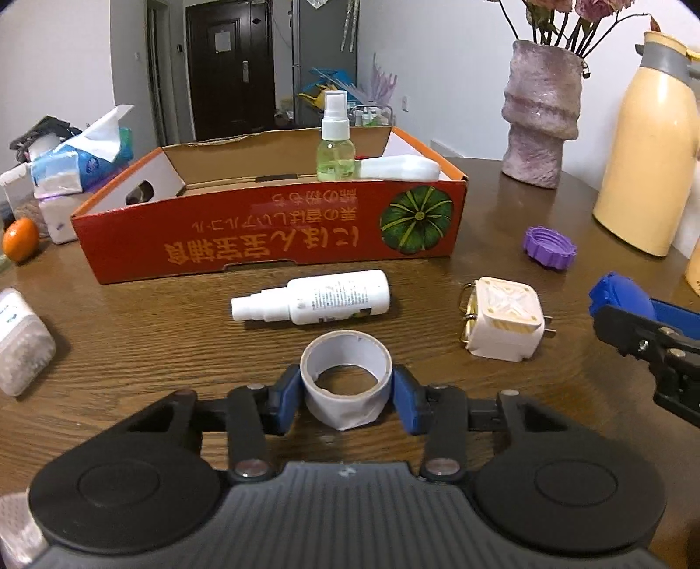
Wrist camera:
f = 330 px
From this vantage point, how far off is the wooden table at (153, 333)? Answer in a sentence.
The wooden table at (153, 333) sits about 0.194 m away.
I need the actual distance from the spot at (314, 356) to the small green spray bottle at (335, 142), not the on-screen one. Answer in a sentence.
I get 0.169 m.
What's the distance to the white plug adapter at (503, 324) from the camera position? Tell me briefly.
About 0.165 m.
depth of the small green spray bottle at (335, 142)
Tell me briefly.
0.238 m.
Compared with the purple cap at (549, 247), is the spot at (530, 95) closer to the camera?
no
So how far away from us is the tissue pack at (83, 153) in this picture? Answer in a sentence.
It's 0.260 m away.
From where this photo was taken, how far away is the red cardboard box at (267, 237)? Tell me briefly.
Depth: 0.233 m.
